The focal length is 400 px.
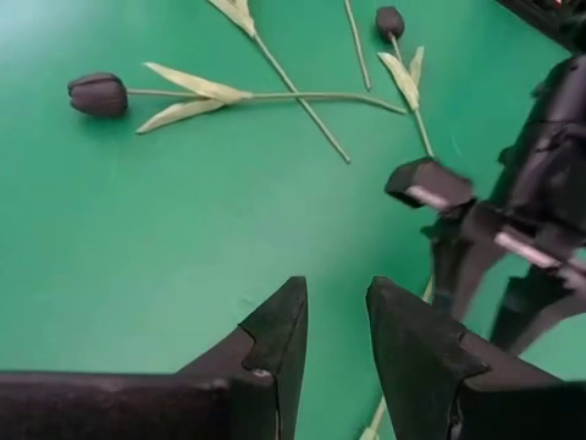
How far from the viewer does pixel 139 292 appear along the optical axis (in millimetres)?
286

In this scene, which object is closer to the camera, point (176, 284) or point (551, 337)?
point (176, 284)

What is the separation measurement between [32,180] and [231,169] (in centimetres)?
15.8

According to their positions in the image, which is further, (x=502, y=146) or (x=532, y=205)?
(x=502, y=146)

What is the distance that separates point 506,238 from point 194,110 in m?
0.282

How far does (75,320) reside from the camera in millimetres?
267

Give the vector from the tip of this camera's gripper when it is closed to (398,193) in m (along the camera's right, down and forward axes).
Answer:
(0.055, -0.036, 0.133)

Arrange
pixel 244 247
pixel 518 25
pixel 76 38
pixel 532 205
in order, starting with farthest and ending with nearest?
pixel 518 25 → pixel 76 38 → pixel 244 247 → pixel 532 205

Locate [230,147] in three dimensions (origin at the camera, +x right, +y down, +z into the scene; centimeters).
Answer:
(-5.8, -6.7, 36.6)

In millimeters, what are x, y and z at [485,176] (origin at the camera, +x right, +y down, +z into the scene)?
(208, -47, 428)

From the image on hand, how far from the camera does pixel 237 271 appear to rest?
31.1 centimetres

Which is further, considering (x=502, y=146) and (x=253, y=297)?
(x=502, y=146)

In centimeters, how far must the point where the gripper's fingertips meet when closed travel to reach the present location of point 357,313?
22.0

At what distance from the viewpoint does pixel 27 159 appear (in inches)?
12.35

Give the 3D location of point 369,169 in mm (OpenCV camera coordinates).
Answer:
(76, -50, 394)

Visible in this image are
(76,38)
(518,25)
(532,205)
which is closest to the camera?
(532,205)

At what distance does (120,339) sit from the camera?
0.880ft

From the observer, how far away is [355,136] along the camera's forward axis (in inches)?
16.17

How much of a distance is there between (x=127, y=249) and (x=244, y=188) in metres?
0.109

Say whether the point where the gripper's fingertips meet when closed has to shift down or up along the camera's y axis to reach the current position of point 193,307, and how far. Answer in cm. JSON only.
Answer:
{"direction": "down", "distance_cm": 4.4}

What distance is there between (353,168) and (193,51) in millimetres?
208

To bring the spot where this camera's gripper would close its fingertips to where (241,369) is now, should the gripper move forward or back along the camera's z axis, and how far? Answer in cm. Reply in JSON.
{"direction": "back", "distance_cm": 5.1}

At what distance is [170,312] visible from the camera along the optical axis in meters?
0.284

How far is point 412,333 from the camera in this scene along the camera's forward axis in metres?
0.070

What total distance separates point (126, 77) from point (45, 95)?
0.072 m

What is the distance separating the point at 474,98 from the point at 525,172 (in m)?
0.281

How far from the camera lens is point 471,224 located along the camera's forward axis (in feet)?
0.774
